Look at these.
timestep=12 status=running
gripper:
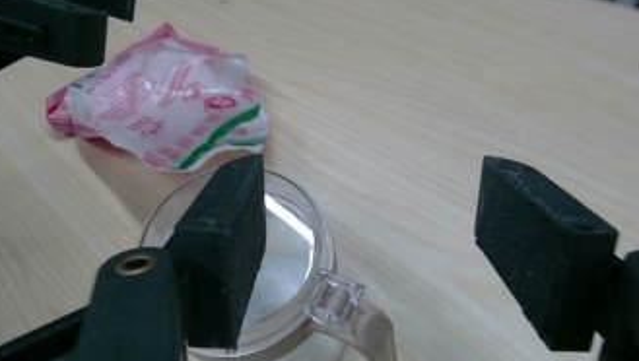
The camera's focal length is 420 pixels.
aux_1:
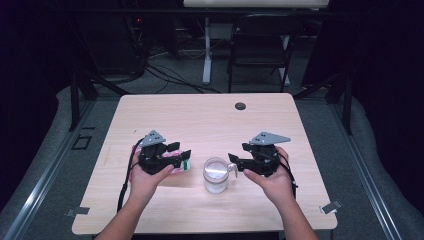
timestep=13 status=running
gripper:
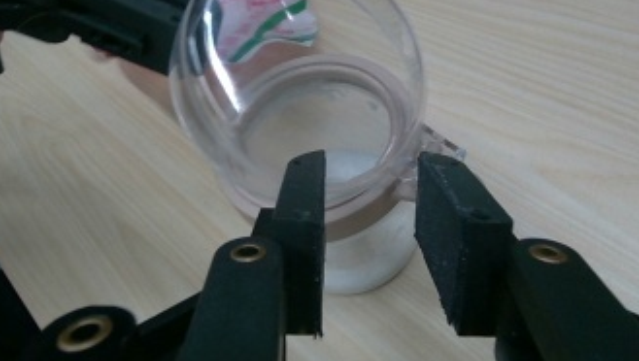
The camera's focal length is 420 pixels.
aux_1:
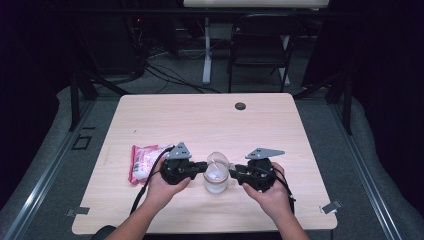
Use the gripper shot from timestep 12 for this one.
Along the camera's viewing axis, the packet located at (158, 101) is 33 cm out.
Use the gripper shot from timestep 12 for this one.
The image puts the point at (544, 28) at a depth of 40 cm.
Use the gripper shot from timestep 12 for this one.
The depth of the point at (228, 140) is 29 cm.
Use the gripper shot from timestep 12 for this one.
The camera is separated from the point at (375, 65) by 39 cm.
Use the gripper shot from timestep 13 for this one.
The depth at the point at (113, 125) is 32 cm.
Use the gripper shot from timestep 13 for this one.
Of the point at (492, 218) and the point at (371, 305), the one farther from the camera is the point at (371, 305).
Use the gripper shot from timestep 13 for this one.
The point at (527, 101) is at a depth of 25 cm.
